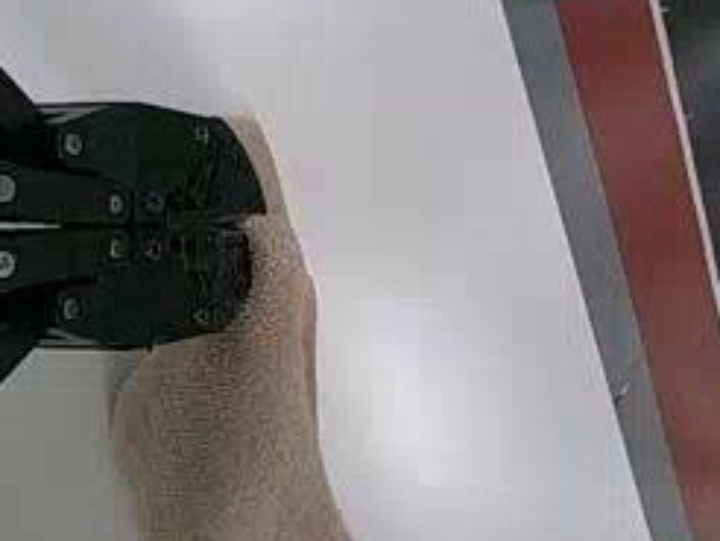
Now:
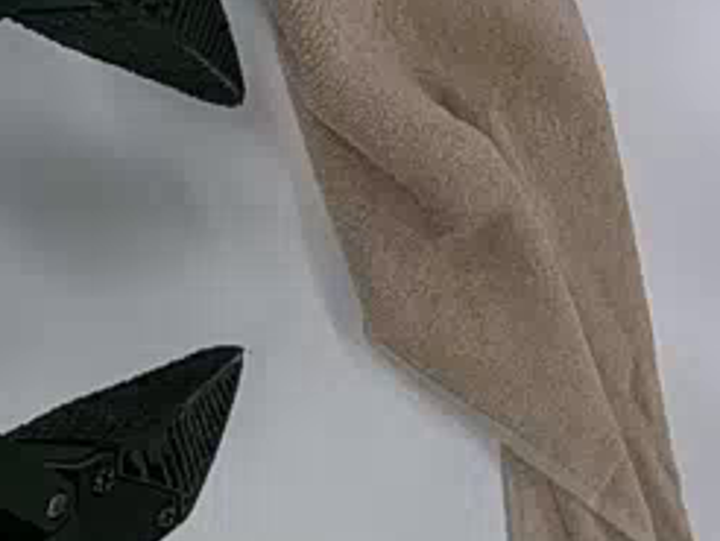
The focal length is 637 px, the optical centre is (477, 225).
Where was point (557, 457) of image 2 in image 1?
out of view
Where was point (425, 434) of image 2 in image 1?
out of view
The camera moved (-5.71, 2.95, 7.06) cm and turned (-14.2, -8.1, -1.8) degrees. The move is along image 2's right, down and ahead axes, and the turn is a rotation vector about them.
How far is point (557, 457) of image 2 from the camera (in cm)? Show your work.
Same point in image 1: out of view, so can't triangulate
Estimated depth ≈ 33.5 cm
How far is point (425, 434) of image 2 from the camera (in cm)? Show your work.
Same point in image 1: out of view, so can't triangulate
Estimated depth ≈ 30.0 cm
